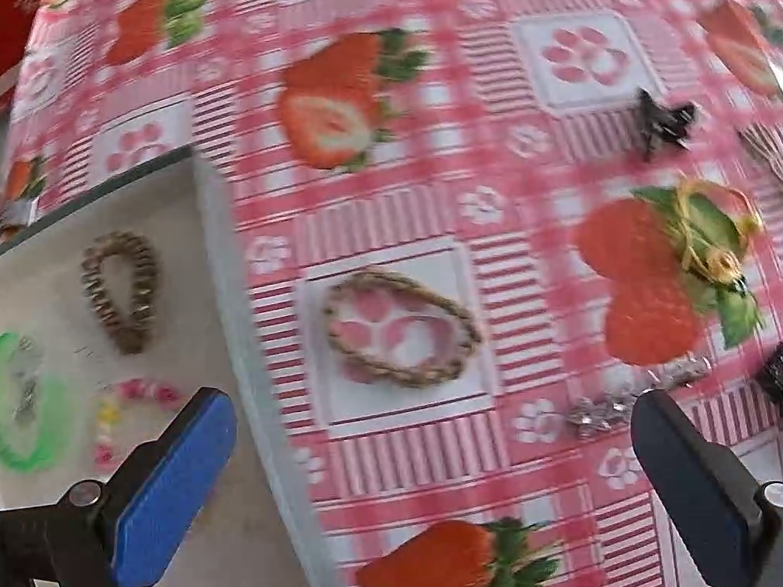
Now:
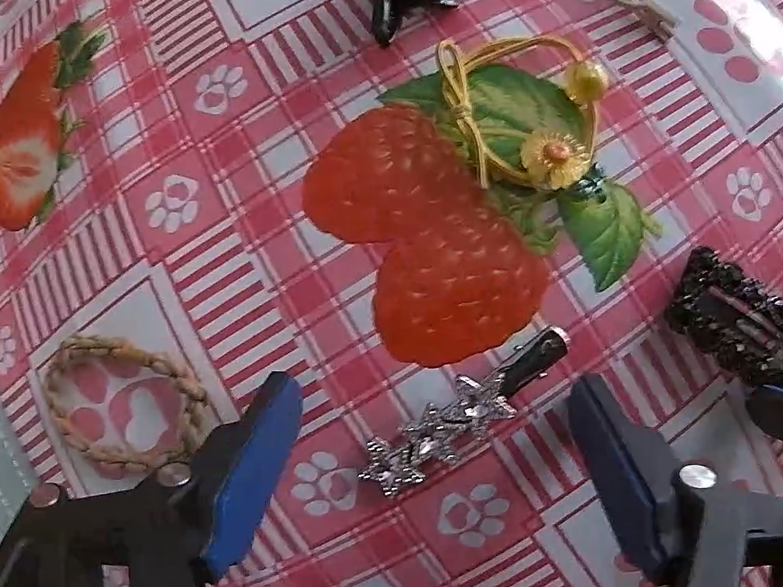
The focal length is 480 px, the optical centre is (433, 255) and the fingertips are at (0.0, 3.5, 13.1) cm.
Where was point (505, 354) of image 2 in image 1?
[669, 369]
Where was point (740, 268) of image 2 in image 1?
out of view
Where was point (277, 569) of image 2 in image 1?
[476, 477]
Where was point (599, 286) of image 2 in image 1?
[726, 346]
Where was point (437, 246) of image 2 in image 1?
[648, 294]
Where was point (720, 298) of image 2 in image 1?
out of view
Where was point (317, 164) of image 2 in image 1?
[589, 219]
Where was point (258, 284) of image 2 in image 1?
[534, 280]
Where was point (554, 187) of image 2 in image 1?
[720, 281]
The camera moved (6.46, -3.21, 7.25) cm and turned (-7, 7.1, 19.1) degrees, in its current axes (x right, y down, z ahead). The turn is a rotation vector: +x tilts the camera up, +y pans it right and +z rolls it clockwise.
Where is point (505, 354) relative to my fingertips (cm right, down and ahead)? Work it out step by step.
Same point in image 1: (669, 369)
Lens distortion: large, but it mostly cancels out here
Corrected for the turn = (669, 369) rotated by (7, -7.1, -19.1) degrees = (611, 237)
Shift in y = 237 - 354 = -117 px
Pixels from centre = 237 - 255 = -18 px
Depth = (focal length × move down - pixels from centre × move ahead) / shift = (480 × (-3.21) - (-18) × 7.25) / (-117) = (-1540.8 - (-130.5)) / (-117) = -1410.3 / (-117) = 12.1 cm
Right of the camera = (x - centre x) × depth / focal length = (505 - 433) × 12.1 / 480 = 1.8 cm
Down from the camera = (y - centre y) × depth / focal length = (354 - 255) × 12.1 / 480 = 2.5 cm
Offset = (right, down, depth) - fingertips = (1.8, 2.5, 12.1) - (0.0, 3.5, 13.1) = (1.8, -1.0, -1.0) cm
Between the fingers? maybe
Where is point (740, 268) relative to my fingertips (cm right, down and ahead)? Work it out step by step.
Same point in image 1: out of view, so can't triangulate
Depth by eye ≈ 12.0 cm
Right of the camera ≈ 9.0 cm
Down from the camera ≈ 0.4 cm
Offset = (right, down, depth) - fingertips = (9.0, 0.4, 12.0) - (0.0, 3.5, 13.1) = (9.0, -3.1, -1.1) cm
Between the fingers? no
